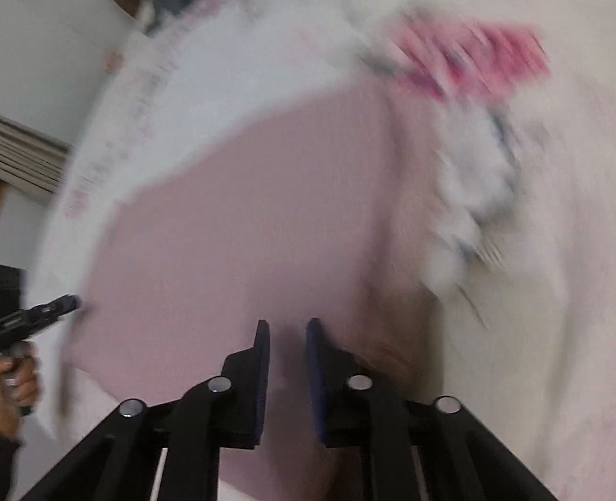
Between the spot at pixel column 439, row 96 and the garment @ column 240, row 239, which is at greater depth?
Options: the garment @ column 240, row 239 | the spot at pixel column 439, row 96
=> the garment @ column 240, row 239
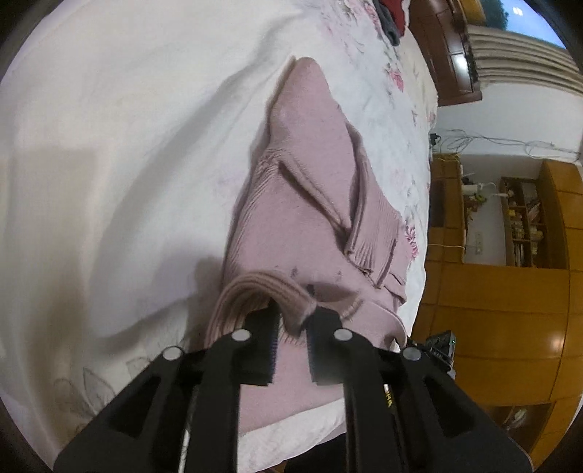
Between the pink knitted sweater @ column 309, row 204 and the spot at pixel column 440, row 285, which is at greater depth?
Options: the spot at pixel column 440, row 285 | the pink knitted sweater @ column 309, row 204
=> the spot at pixel column 440, row 285
